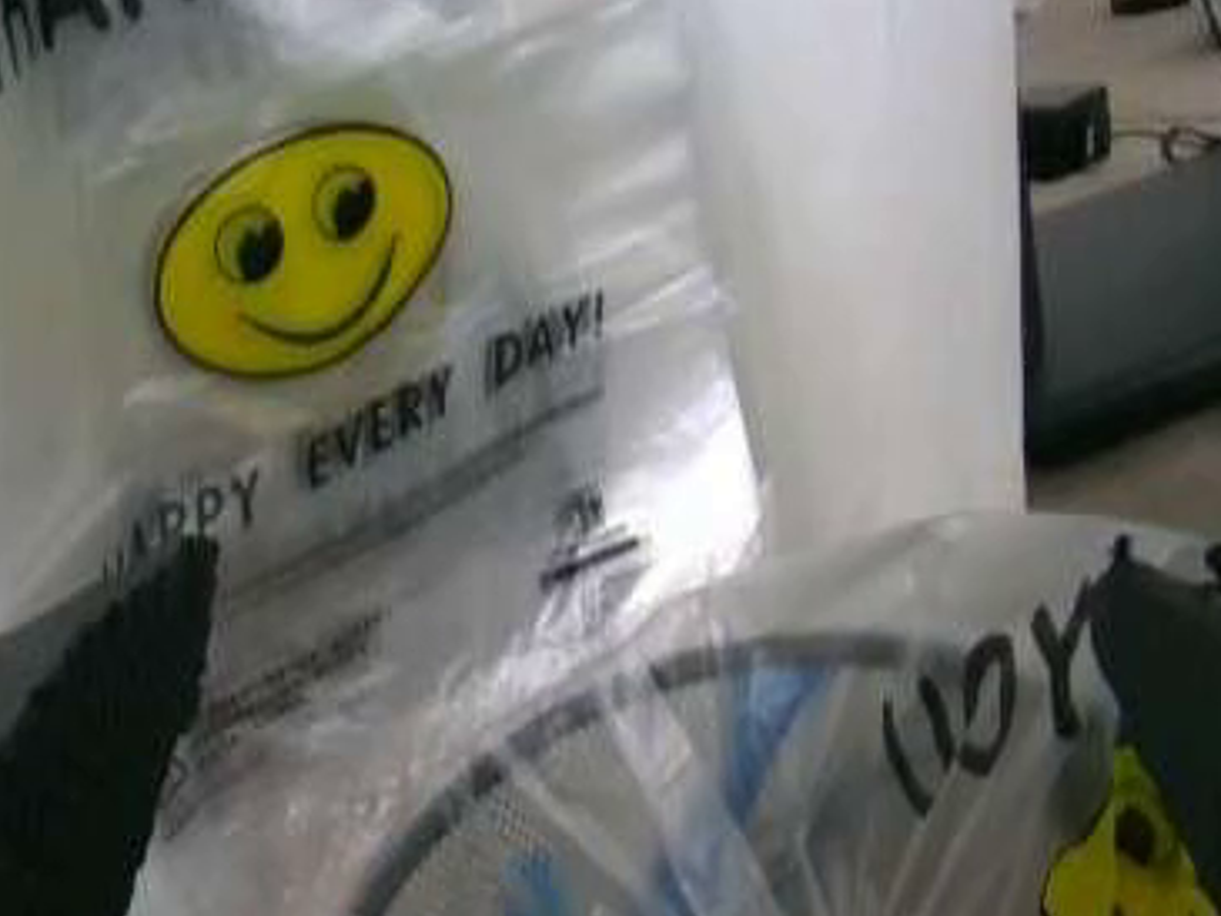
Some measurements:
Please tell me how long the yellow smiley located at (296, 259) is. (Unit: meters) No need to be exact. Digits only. 0.11
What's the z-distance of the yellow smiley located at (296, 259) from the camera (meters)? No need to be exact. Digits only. 0.38
